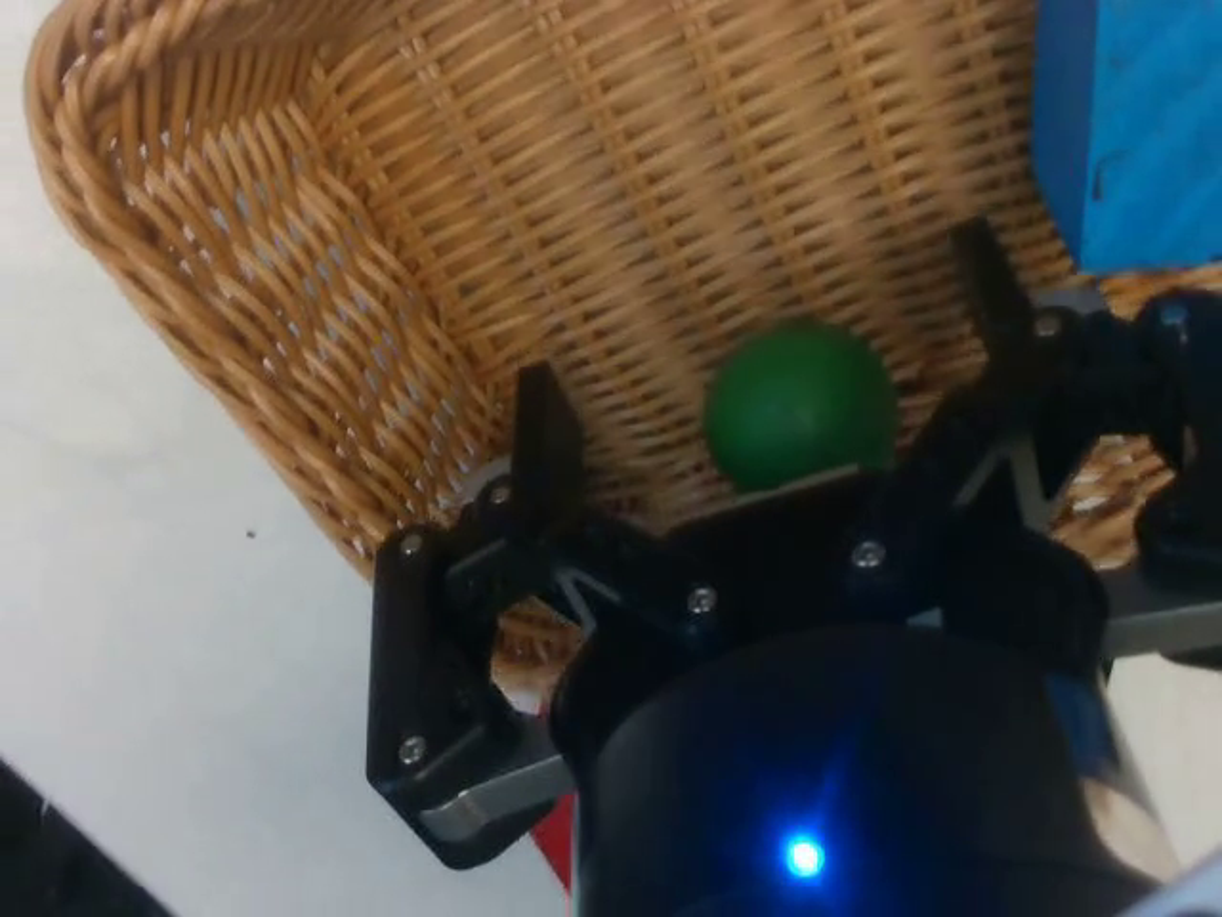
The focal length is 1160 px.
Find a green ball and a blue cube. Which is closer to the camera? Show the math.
Green ball: pixel (797, 404), depth ≈ 24.5 cm
Blue cube: pixel (1127, 127), depth ≈ 19.0 cm
Compare the depths: 19.0 < 24.5
Closer: blue cube
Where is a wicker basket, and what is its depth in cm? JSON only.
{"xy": [231, 287], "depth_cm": 24.4}
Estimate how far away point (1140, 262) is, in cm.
20.2
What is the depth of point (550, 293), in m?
0.28
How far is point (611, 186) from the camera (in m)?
0.26
